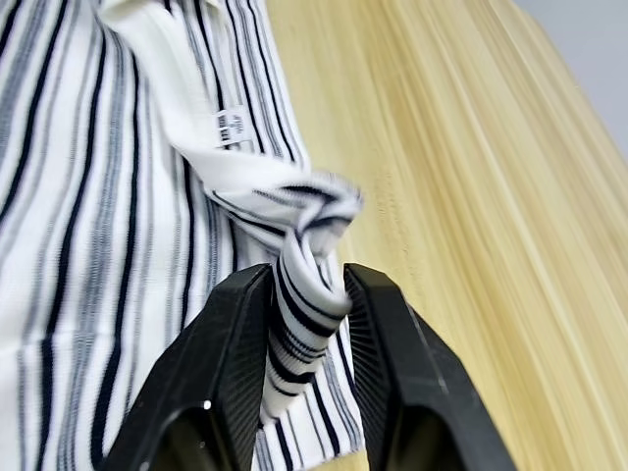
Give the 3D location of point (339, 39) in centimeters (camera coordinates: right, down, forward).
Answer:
(2.5, -19.1, 26.7)

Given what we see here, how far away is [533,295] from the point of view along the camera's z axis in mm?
246

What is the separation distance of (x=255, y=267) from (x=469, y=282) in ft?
0.614

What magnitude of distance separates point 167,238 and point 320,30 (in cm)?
23.9

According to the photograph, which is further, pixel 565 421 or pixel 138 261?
pixel 565 421

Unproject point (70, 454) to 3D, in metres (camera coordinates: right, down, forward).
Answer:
(-0.073, 0.061, 0.088)

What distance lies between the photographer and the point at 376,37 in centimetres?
30.0

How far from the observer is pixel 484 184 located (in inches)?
11.12

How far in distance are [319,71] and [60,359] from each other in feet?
0.793

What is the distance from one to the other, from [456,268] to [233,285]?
0.622ft

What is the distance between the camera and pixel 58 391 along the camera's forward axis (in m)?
0.093

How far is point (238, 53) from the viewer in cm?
19.4

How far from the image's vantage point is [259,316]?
0.077 m

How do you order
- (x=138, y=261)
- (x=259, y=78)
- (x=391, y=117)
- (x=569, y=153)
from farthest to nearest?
(x=569, y=153) > (x=391, y=117) > (x=259, y=78) > (x=138, y=261)

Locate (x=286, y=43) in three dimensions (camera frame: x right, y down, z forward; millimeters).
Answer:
(-19, -159, 227)

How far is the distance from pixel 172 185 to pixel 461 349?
189mm

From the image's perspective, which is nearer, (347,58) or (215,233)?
(215,233)

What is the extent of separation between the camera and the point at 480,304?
212 mm

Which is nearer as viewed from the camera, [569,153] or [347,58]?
[347,58]

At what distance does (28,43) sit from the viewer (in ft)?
0.427

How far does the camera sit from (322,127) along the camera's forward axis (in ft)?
0.688

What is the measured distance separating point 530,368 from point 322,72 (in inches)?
10.55

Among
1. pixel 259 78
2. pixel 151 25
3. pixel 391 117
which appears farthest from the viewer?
pixel 391 117
